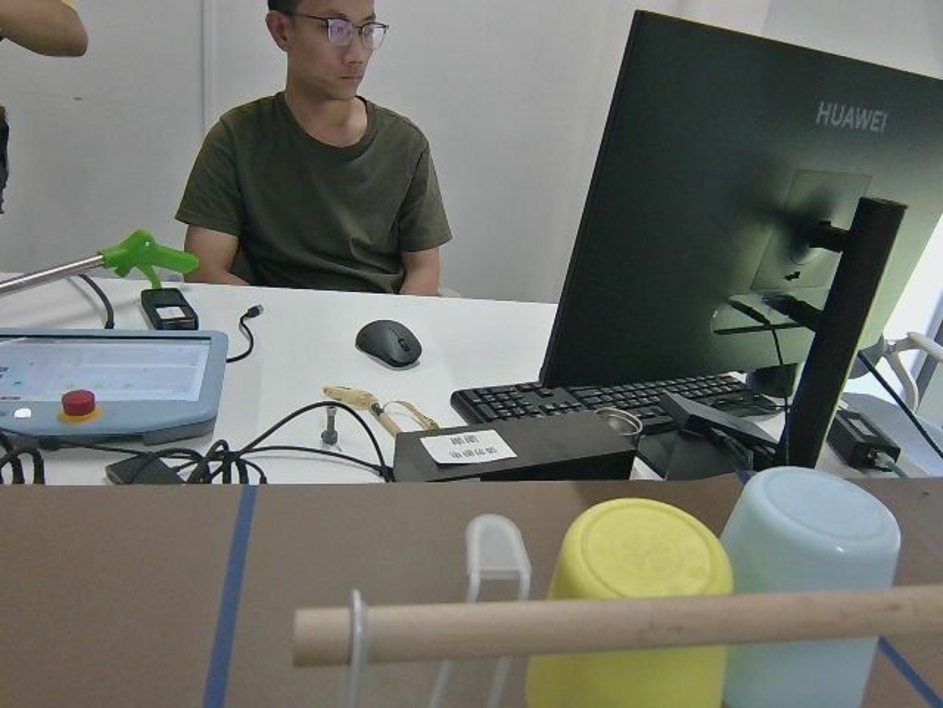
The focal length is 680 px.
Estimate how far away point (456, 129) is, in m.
2.312
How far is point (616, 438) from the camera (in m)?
0.691
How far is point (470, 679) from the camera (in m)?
0.365
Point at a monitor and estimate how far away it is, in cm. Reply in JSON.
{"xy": [744, 140], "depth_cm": 57.7}
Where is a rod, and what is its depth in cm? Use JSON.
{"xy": [473, 630], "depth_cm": 17.3}
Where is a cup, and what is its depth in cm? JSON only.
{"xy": [803, 530], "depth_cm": 25.1}
